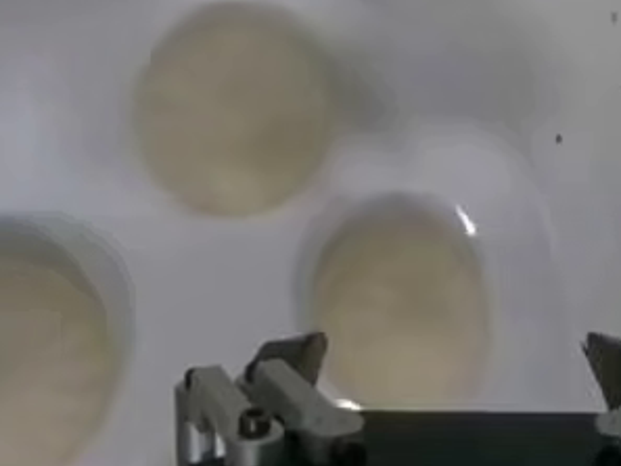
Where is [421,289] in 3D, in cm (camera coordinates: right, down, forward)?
(5.2, 2.6, 32.1)

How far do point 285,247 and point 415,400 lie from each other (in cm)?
9.3

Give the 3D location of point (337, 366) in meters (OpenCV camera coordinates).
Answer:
(0.013, 0.059, 0.314)

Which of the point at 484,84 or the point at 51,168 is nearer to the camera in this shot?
the point at 51,168

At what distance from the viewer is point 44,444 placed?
28.8 centimetres

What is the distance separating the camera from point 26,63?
28.3 cm

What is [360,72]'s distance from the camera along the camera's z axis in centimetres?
30.9

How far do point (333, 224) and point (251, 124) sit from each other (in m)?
0.056

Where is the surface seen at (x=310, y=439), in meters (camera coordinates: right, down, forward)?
(0.001, 0.044, 0.153)

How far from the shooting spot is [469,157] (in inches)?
12.63

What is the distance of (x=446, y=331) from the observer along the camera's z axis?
323 millimetres

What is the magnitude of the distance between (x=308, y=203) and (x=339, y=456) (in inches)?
6.73

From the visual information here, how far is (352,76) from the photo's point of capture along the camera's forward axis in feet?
1.014

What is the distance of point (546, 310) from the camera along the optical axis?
0.333m

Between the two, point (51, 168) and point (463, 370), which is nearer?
point (51, 168)

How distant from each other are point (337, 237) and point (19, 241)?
0.411ft

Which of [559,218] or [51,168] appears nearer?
[51,168]

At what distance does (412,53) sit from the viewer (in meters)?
0.314

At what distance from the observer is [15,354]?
28.7cm

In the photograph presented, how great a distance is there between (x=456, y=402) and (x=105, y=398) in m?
0.152

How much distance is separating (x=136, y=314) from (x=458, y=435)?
0.567 ft
